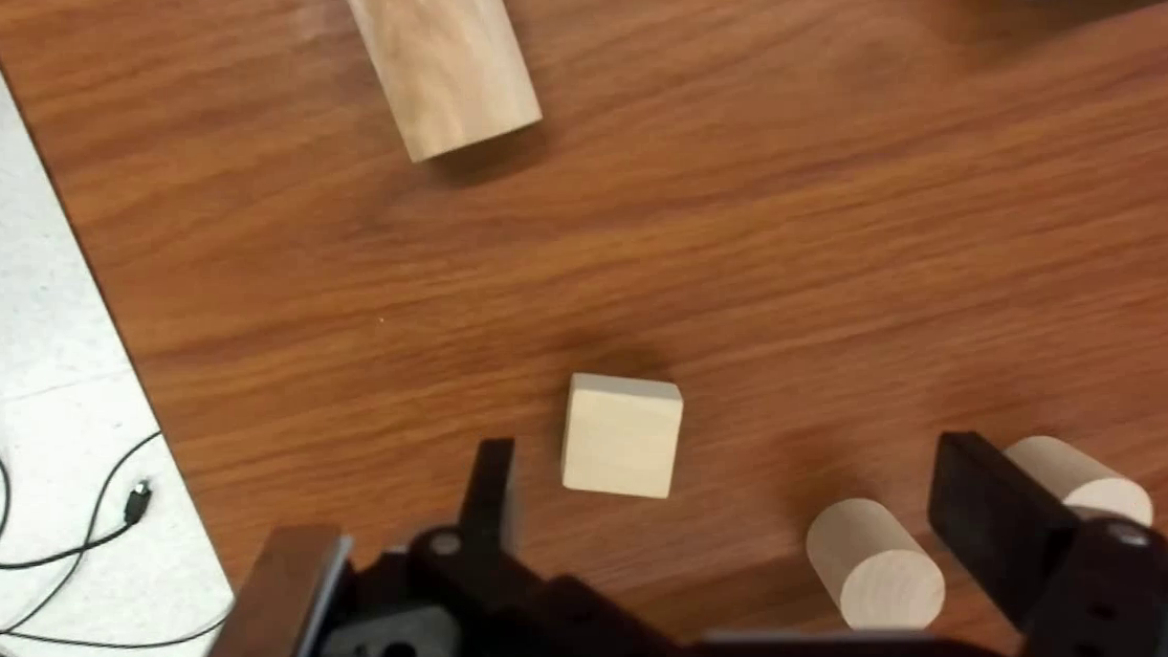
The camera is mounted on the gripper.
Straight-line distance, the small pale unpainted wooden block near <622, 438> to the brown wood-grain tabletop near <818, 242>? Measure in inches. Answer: About 3.0 inches.
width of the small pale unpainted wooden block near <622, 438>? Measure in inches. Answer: About 1.2 inches.
